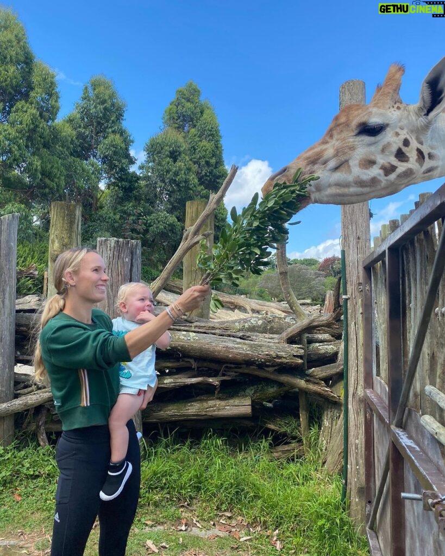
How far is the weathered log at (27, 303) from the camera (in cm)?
526.6
